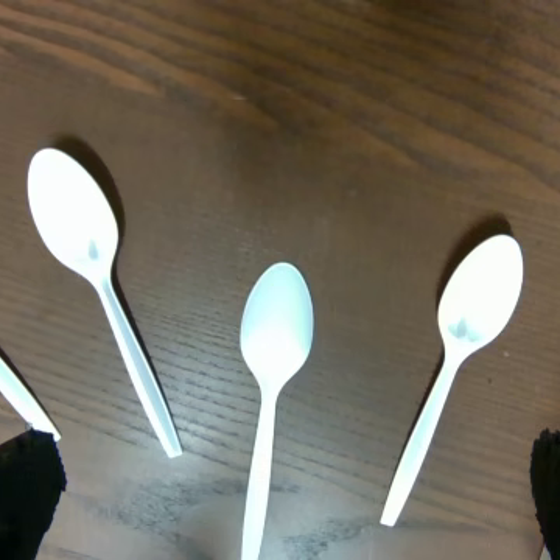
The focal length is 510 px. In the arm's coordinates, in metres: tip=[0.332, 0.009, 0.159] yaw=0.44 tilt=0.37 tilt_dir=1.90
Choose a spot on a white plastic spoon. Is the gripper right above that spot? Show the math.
White plastic spoon: at (277, 318)
Where the gripper would land: (273, 319)
Gap right in the picture ≈ 0.002 m
Gap up in the picture ≈ 0.001 m
Picture right, in the arm's axes = (cos(yaw), sin(yaw)) = (cos(0.44), sin(0.44)) = (0.905, 0.426)
Picture up, in the arm's axes = (-sin(yaw), cos(yaw)) = (-0.426, 0.905)
Move = gap right * picture right + gap up * picture up = 0.002 * (0.905, 0.426) + 0.001 * (-0.426, 0.905) = (0.001, 0.002) m
New position = tip + move = (0.332, 0.009) + (0.001, 0.002) = (0.333, 0.011) m
Distance to move = sqrt(0.001^2 + 0.002^2) = 0.002 m
Lined up (within 0.02 m)? 0.002 < 0.02, so yes
